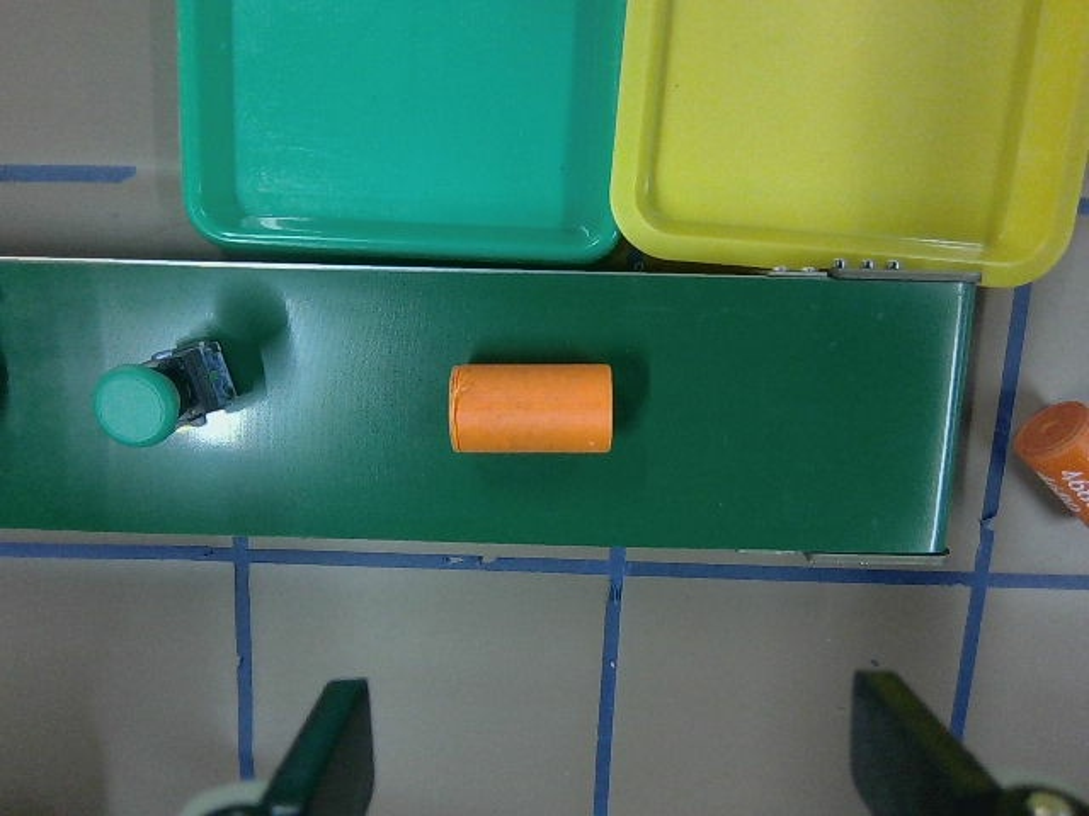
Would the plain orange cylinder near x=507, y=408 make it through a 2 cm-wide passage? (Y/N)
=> N
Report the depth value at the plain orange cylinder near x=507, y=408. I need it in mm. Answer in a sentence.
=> The z-distance from the camera to the plain orange cylinder near x=507, y=408 is 383 mm.
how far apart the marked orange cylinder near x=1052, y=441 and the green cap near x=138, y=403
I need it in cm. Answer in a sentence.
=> The distance from the marked orange cylinder near x=1052, y=441 to the green cap near x=138, y=403 is 50.7 cm.
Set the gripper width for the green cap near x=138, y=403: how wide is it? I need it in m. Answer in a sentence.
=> The physical width of the green cap near x=138, y=403 comes out to 0.041 m.
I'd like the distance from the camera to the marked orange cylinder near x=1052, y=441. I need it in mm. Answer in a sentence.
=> The marked orange cylinder near x=1052, y=441 lies at roughly 474 mm from the camera.
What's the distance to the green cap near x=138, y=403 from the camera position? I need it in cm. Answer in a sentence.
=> From the lens, the green cap near x=138, y=403 is about 37.4 cm away.
